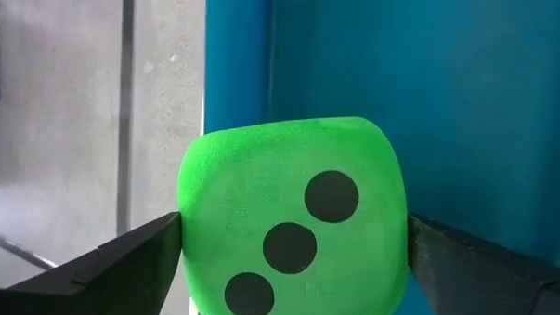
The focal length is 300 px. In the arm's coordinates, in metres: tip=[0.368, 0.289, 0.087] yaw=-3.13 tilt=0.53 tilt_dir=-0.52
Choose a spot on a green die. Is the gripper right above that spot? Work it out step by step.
Green die: pixel (293, 194)
Spot straight below the gripper: (293, 222)
Gap right in the picture ≈ 0.003 m
Gap up in the picture ≈ 0.012 m
Picture right, in the arm's axes = (cos(yaw), sin(yaw)) = (cos(-3.13), sin(-3.13)) = (-1.000, -0.012)
Picture up, in the arm's axes = (-sin(yaw), cos(yaw)) = (0.012, -1.000)
Move = gap right × picture right + gap up × picture up = 0.003 × (-1.000, -0.012) + 0.012 × (0.012, -1.000) = (-0.003, -0.012) m
New position = tip + move = (0.368, 0.289) + (-0.003, -0.012) = (0.365, 0.277) m
Distance to move = √((-0.003)² + (-0.012)²) = 0.012 m
Lined up (within 0.02 m)? 0.012 < 0.02, so yes
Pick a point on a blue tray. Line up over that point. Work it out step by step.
Blue tray: pixel (441, 68)
Spot straight below the gripper: (293, 222)
Gap right in the picture ≈ 0.049 m
Gap up in the picture ≈ 0.070 m
Picture right, in the arm's axes = (cos(yaw), sin(yaw)) = (cos(-3.13), sin(-3.13)) = (-1.000, -0.012)
Picture up, in the arm's axes = (-sin(yaw), cos(yaw)) = (0.012, -1.000)
Move = gap right × picture right + gap up × picture up = 0.049 × (-1.000, -0.012) + 0.070 × (0.012, -1.000) = (-0.048, -0.071) m
New position = tip + move = (0.368, 0.289) + (-0.048, -0.071) = (0.320, 0.218) m
Distance to move = √((-0.048)² + (-0.071)²) = 0.086 m
Lined up already (within 0.02 m)? 0.086 ≥ 0.02, so no
